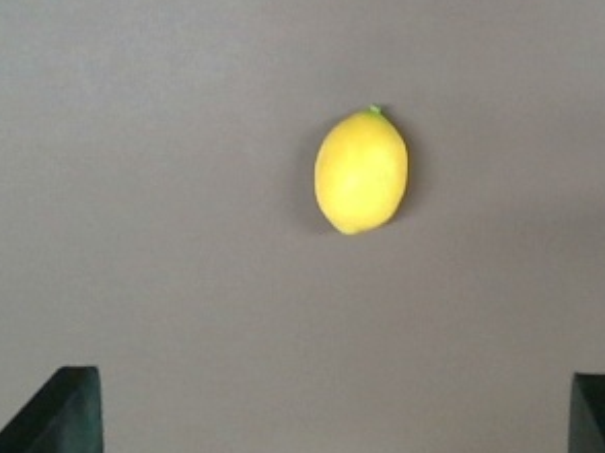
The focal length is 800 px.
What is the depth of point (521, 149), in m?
0.61
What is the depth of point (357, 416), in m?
0.63
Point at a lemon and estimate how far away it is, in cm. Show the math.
Position in the image: (365, 153)
Edges: (361, 112), (361, 231)
Apparent size = 231 − 112 = 119 px
Actual size ≈ 8.4 cm
Depth = focal length × actual size ÷ apparent size = 800 × 8.4 ÷ 119 = 56.5 cm
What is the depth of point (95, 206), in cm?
61.5
